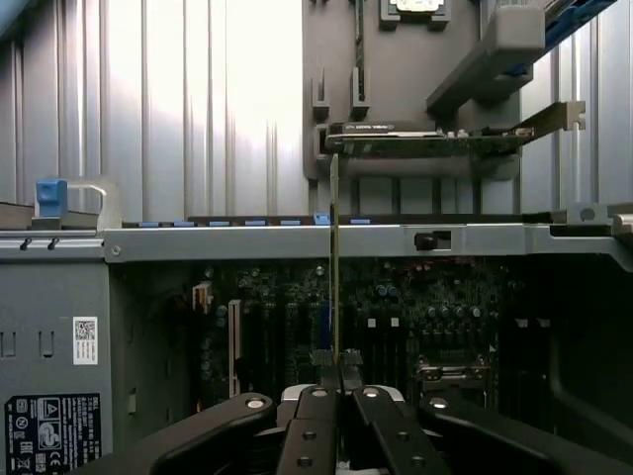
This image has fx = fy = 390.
Between the expansion card at <436, 144> and the grey holder at <397, 80>, the object deeper in the scene is the grey holder.
Of the case at <246, 240> and the dark motherboard at <425, 307>, the more distant from the viewpoint is the dark motherboard.
The surface at <559, 329> is at a depth of 35 centimetres.
The range from the camera to the table at <148, 98> is 37 centimetres.
The vector from the dark motherboard at <425, 307> to the expansion card at <436, 144> has a length of 15 centimetres.
